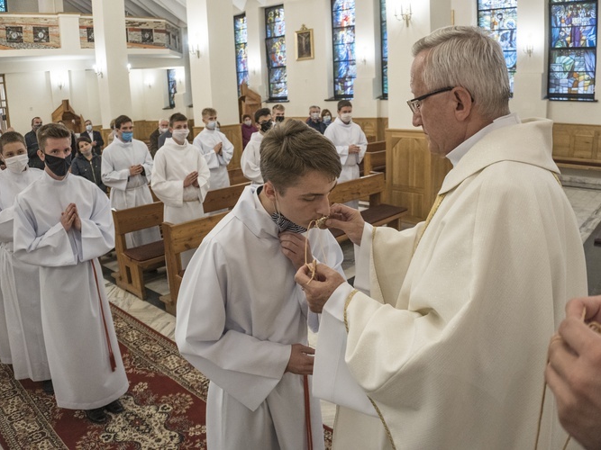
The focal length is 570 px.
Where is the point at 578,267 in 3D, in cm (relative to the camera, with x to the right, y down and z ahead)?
(86, 13, 176)

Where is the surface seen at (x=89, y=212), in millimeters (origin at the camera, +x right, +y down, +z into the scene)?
(-1451, -84, 3897)

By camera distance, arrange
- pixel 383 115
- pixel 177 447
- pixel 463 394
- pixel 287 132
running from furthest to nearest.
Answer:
pixel 383 115 → pixel 177 447 → pixel 287 132 → pixel 463 394

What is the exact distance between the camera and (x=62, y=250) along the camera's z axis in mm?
3656

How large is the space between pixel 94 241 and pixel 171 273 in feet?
6.30

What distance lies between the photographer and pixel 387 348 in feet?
5.10

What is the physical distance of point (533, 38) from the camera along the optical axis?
12.3 metres

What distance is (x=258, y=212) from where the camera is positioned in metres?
2.12

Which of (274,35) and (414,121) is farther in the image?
(274,35)

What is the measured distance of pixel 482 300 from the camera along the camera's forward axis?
1.51 meters

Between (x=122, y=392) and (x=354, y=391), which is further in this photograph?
(x=122, y=392)

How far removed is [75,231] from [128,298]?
8.70 feet

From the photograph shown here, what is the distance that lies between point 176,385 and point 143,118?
865 inches

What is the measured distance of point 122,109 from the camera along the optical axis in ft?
49.5

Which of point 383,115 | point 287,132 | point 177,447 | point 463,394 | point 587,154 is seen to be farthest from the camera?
point 383,115

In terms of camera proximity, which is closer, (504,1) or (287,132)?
(287,132)

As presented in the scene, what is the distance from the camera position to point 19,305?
4343 mm

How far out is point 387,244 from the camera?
2285 mm

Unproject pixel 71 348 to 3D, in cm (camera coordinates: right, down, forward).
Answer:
(-151, 82, 374)

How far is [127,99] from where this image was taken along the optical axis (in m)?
15.1

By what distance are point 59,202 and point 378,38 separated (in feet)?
43.1

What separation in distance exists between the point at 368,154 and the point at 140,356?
19.7 ft

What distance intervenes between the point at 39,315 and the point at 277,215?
3.06m
